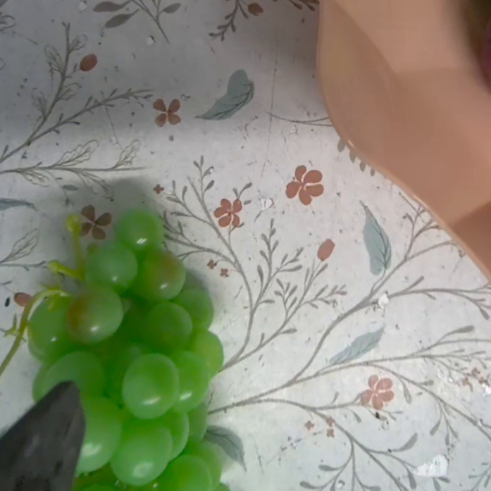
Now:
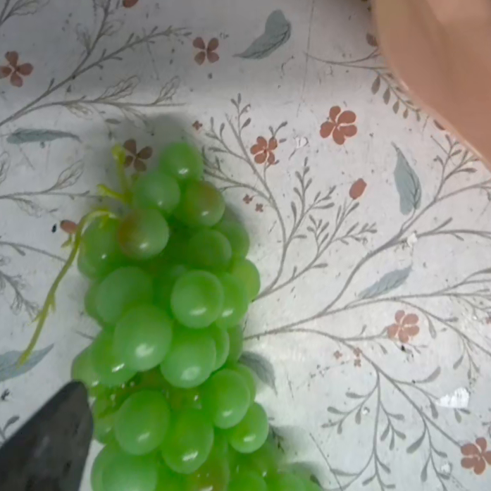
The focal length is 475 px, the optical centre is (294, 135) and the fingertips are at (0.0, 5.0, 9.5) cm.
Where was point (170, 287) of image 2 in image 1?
[121, 373]
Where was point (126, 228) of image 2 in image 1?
[77, 309]
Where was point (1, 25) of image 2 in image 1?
out of view
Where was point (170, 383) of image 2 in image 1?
[121, 480]
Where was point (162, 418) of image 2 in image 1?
out of view
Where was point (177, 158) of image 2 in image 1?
[135, 228]
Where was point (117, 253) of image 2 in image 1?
[67, 337]
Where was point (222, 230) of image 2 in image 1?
[182, 302]
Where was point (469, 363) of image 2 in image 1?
[446, 428]
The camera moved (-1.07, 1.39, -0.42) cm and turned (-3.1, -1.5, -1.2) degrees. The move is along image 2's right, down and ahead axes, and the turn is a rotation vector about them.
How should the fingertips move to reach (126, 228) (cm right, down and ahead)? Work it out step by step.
In image 1: (77, 309)
Lens distortion: small, but non-square pixels can throw off triangulation
Depth ≈ 16.8 cm
Right of the camera ≈ -5.9 cm
Down from the camera ≈ 3.1 cm
Offset = (right, down, depth) - fingertips = (-5.9, 3.1, 16.8) - (0.0, 5.0, 9.5) = (-5.9, -1.9, 7.3) cm
Between the fingers? no
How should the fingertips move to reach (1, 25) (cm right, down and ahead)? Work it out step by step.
In image 1: out of view, so can't triangulate
Depth ≈ 20.6 cm
Right of the camera ≈ -12.7 cm
Down from the camera ≈ -4.5 cm
Offset = (right, down, depth) - fingertips = (-12.7, -4.5, 20.6) - (0.0, 5.0, 9.5) = (-12.7, -9.5, 11.1) cm
Between the fingers? no
